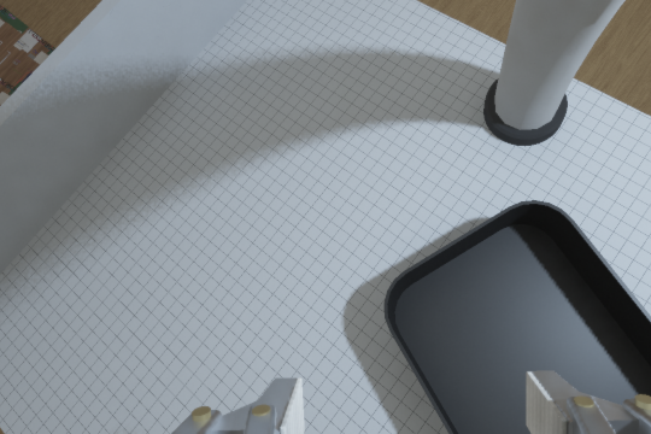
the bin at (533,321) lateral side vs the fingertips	Right
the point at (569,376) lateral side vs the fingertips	Right
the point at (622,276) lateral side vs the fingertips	Right
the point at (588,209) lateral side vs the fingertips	Right
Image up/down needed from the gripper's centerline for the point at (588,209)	Up
